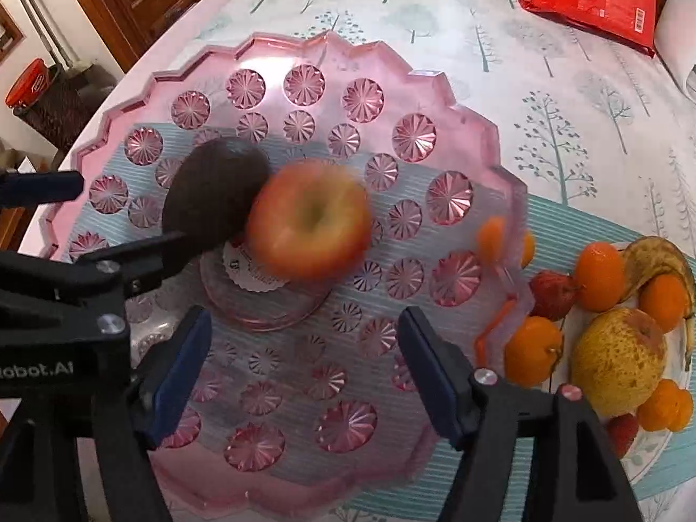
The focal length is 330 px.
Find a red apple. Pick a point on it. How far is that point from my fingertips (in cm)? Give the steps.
Where the fingertips would meet: pixel (306, 314), depth ≈ 12.9 cm
Red apple: pixel (310, 215), depth ≈ 14.6 cm
Forward = object depth - fingertip depth = 14.6 - 12.9 = 1.7 cm
Right of the fingertips ≈ 0.2 cm
Down from the fingertips ≈ -4.1 cm
Straight-line distance = √(forward² + right² + down²) = √(1.7² + 0.2² + (-4.1)²) = 4.4 cm
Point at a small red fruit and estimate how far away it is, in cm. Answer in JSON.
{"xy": [552, 289], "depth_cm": 14.6}
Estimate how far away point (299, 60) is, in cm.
20.4
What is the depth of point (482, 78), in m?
0.250
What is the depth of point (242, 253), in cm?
20.6
